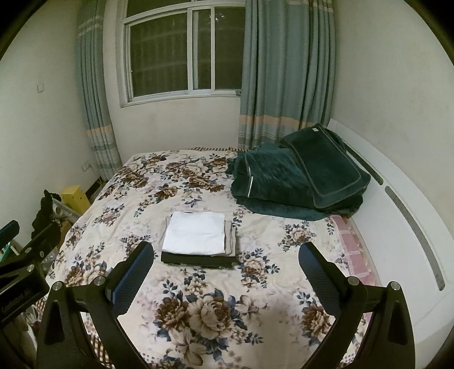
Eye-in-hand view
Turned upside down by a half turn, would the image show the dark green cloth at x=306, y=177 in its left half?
Yes

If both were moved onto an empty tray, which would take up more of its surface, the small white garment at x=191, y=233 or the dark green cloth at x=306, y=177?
The dark green cloth

